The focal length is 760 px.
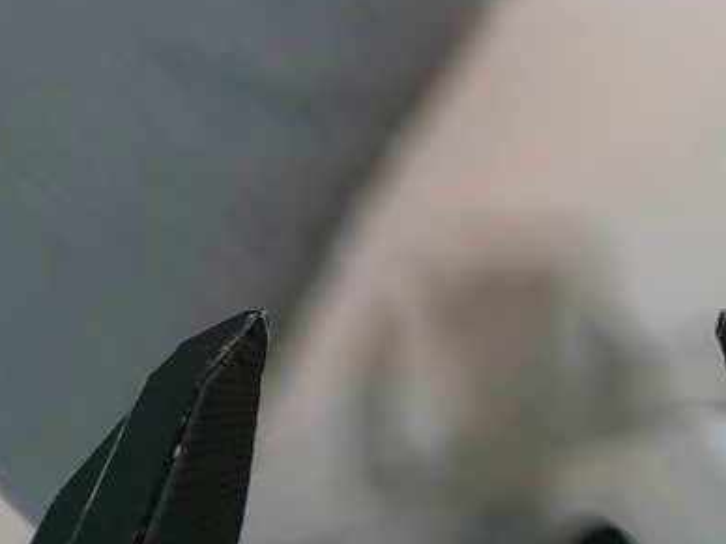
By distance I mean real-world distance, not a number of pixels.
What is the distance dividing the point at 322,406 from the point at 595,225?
121 millimetres

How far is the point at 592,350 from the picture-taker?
262 mm

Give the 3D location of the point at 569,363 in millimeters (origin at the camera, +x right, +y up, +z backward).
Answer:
(74, -33, -266)

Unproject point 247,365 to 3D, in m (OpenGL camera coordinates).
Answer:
(-0.015, -0.012, -0.104)

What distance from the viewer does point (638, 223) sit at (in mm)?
254

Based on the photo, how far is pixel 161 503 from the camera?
0.076 m

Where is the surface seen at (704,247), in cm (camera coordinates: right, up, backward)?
(11.5, 0.8, -24.6)

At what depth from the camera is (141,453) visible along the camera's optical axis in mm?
81

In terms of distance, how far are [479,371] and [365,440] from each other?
54mm

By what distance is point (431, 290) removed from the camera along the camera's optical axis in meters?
0.276

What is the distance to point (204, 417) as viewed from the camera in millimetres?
87

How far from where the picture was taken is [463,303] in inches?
10.75

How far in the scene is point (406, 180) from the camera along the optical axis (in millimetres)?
282

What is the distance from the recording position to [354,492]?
0.318 meters
